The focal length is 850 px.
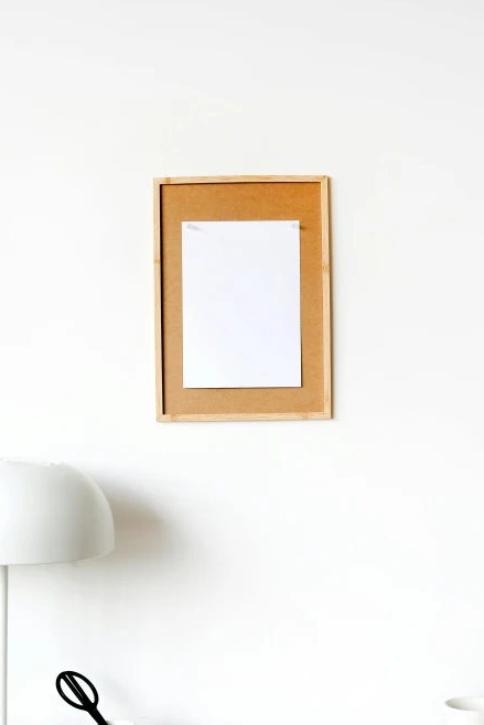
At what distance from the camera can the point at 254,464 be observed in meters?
1.64

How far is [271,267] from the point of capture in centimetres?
165

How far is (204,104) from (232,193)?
0.60ft

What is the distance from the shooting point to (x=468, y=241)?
1.66 meters

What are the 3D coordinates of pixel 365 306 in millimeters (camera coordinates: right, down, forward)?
(239, -107, 1652)

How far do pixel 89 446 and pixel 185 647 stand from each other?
427 mm

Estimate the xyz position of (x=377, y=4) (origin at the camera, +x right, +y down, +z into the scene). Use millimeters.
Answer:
(263, -694, 1679)

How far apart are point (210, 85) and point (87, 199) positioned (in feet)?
1.07

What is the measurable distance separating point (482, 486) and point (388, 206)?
57cm

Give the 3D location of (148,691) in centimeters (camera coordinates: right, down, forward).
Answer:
(-18, 63, 161)

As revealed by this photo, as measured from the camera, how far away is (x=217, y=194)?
65.1 inches

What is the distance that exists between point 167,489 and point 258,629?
0.32m

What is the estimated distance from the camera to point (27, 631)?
162 centimetres

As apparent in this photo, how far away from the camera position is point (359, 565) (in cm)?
162

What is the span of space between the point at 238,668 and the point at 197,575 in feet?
0.63

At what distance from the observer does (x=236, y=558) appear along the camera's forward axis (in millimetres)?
1627

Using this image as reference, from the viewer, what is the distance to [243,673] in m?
1.61

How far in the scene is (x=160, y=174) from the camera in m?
1.66
